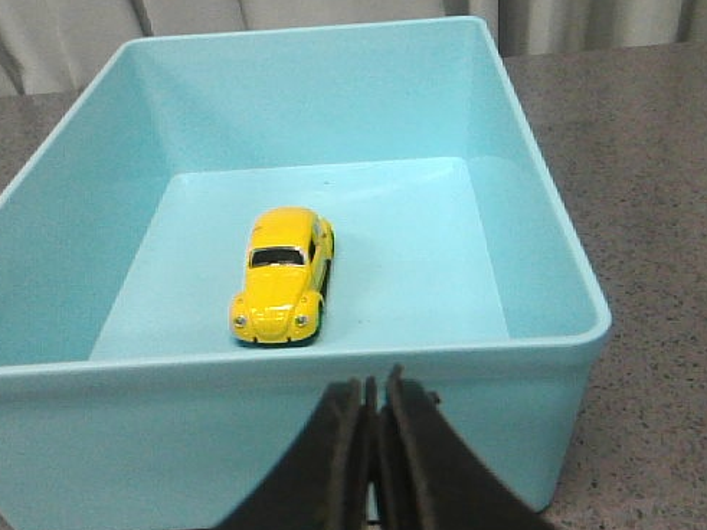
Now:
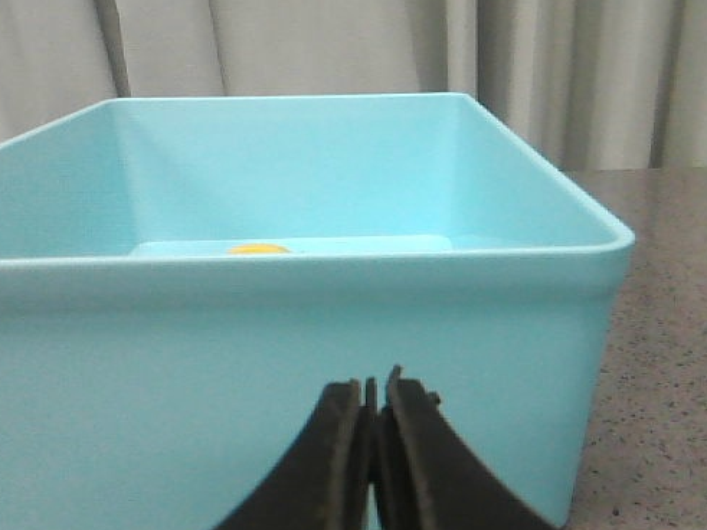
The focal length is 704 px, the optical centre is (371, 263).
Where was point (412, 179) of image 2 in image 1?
[429, 104]
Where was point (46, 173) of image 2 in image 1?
[84, 151]
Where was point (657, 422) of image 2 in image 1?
[640, 387]
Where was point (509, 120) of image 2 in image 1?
[532, 4]
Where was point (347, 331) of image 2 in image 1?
hidden
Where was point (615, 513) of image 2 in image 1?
[594, 485]
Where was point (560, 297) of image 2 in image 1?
[546, 372]
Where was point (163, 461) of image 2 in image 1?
[229, 478]
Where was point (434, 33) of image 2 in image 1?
out of view
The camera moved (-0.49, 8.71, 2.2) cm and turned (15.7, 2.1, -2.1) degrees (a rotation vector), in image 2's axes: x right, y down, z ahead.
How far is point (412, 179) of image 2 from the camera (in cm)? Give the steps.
In image 1: (429, 104)
Lens distortion: small
Corrected for the turn = (429, 104) rotated by (-15.7, -2.1, 2.1) degrees = (404, 301)
Disparity in y = 301 - 179 = 122 px
Pixels from centre = 301 - 263 = 38 px
Depth = (focal length * move down - pixels from centre * move ahead) / disparity = (704 * 8.71 - 38 * 2.2) / 122 = (6131.84 - 83.6) / 122 = 6048.24 / 122 = 49.6 cm
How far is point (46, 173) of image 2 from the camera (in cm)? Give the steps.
In image 1: (84, 151)
Lens distortion: small
Corrected for the turn = (84, 151) rotated by (-15.7, -2.1, 2.1) degrees = (57, 334)
Disparity in y = 334 - 173 = 161 px
Pixels from centre = 334 - 263 = 71 px
Depth = (focal length * move down - pixels from centre * move ahead) / disparity = (704 * 8.71 - 71 * 2.2) / 161 = (6131.84 - 156.2) / 161 = 5975.64 / 161 = 37.1 cm
